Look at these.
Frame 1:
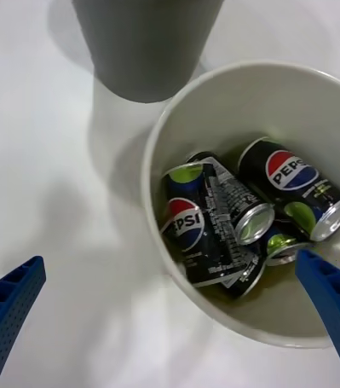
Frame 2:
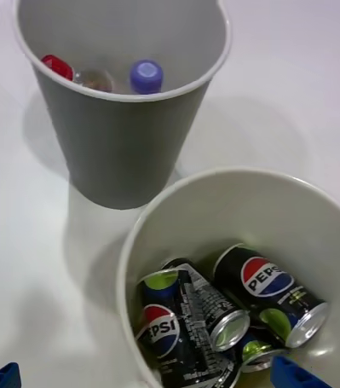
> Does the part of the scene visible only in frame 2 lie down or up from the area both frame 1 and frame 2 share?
up
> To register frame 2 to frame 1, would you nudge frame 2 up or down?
up
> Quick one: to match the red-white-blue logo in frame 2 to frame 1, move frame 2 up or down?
up
